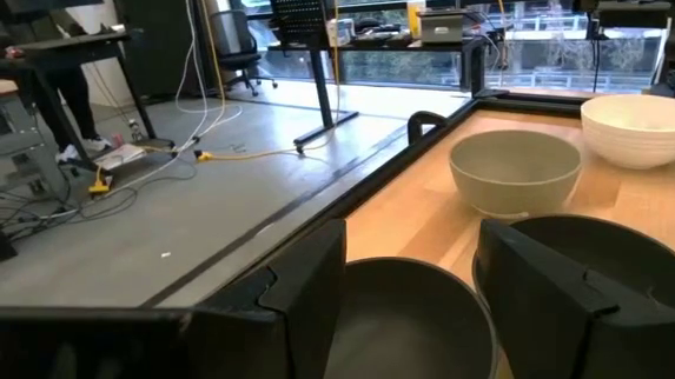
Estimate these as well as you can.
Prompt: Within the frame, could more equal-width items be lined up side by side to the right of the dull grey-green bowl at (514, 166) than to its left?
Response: no

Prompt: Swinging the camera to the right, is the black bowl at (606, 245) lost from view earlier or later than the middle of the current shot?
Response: later

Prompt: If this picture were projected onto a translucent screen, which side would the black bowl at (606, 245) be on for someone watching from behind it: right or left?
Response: left

